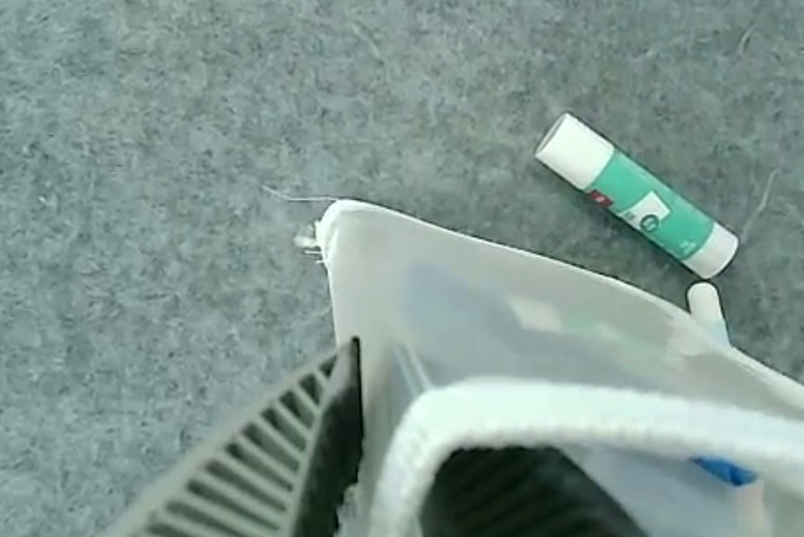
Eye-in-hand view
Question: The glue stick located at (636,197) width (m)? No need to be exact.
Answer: 0.02 meters

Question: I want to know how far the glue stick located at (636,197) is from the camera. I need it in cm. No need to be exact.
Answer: 27 centimeters

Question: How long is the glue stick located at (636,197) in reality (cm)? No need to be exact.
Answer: 8 centimeters

